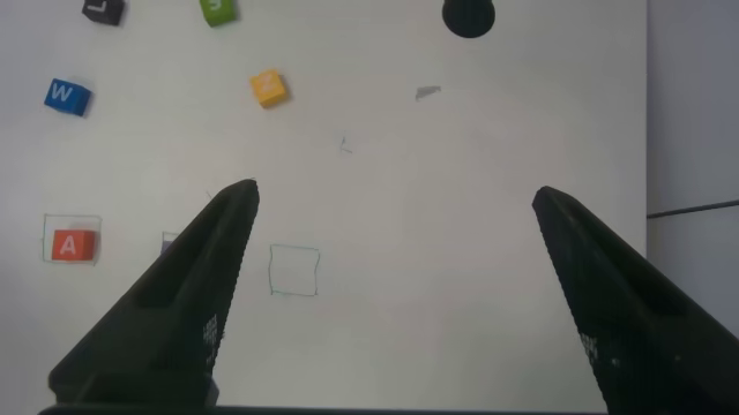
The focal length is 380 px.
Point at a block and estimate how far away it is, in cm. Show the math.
Pixel: (67, 97)
Edge pixels: (63, 110), (72, 83)
Apparent size = sqrt((72 - 63)^2 + (110 - 83)^2) = 28 px
Real size ≈ 2.9 cm
Distance from the camera = focal length * real size / apparent size = 380 * 2.9 / 28 = 39.4 cm
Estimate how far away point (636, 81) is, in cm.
40.7
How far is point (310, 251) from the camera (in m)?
0.38
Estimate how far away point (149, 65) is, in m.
0.40
